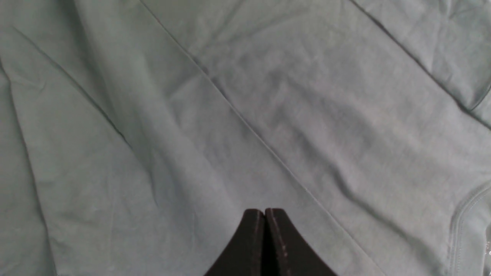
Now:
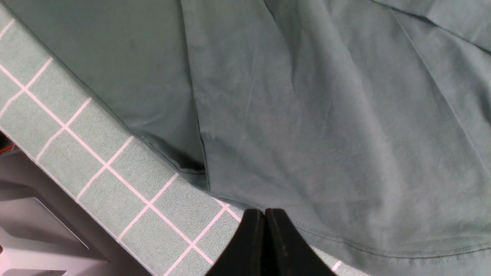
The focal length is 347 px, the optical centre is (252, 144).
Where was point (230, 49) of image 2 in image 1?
[83, 178]
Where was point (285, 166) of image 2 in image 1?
out of view
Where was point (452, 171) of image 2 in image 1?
[327, 254]
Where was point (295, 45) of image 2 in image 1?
[150, 161]
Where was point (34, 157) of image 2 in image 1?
out of view
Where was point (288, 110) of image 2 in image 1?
[154, 229]
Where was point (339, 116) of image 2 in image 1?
[207, 223]
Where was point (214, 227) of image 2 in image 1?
out of view
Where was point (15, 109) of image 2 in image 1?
out of view
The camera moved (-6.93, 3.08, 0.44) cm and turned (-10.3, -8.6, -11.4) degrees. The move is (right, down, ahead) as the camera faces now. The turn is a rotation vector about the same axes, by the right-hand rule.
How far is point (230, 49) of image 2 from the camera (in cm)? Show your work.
In image 1: (83, 178)
Lens distortion: small
With the camera's turn undone = (83, 178) rotated by (10.3, 8.6, 11.4) degrees = (145, 88)
Parallax in x = 145 - 230 = -85 px
Pixels from centre = 145 - 252 = -107 px
Depth = (focal length · move right - pixels from centre · move ahead) / parallax = (347 · (-6.93) - (-107) · 0.44) / (-85) = (-2404.71 - (-47.08)) / (-85) = -2357.63 / (-85) = 27.7 cm
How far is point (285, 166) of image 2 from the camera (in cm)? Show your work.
In image 1: out of view, so can't triangulate
Depth by eye ≈ 27.8 cm
